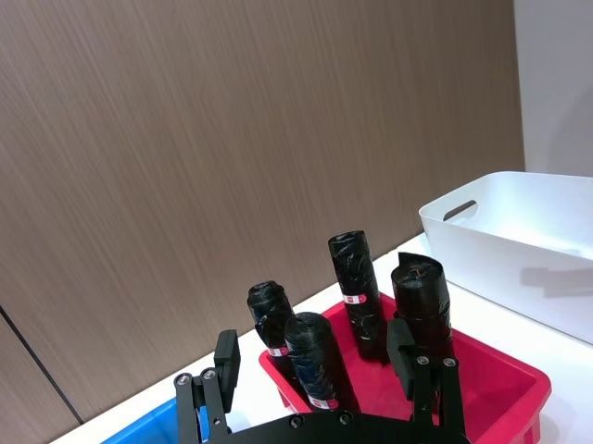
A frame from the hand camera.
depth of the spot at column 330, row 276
Approximately 67.3 centimetres.

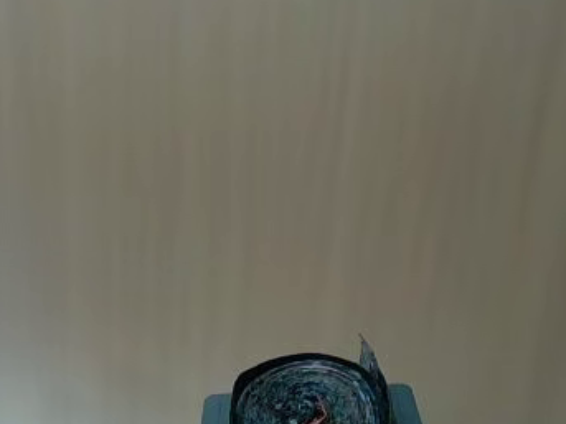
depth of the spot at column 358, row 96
Approximately 44.1 centimetres.

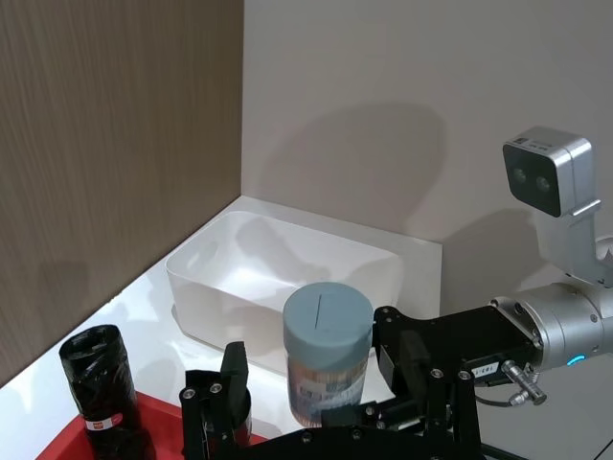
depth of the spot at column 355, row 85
Approximately 74.9 centimetres.

